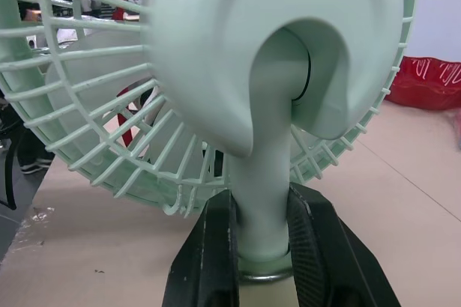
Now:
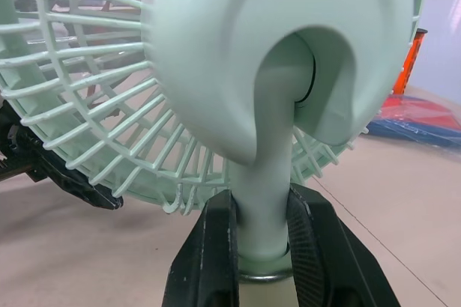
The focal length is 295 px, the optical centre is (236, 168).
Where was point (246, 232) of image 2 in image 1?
moved
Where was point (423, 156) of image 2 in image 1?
out of view
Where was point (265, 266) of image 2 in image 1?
moved
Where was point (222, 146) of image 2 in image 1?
moved
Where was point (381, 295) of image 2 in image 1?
on the gripper
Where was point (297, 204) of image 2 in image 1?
on the gripper
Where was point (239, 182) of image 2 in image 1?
moved
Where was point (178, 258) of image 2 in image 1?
on the gripper
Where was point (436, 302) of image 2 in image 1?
out of view
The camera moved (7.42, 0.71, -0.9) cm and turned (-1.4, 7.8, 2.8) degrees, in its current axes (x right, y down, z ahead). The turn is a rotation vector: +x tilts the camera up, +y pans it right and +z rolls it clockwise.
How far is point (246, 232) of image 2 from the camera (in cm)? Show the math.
Match in image 1: it moved, so can't triangulate
Estimated depth: about 9.1 cm
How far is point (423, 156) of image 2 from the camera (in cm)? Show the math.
Match in image 1: out of view, so can't triangulate
Estimated depth: about 35.4 cm
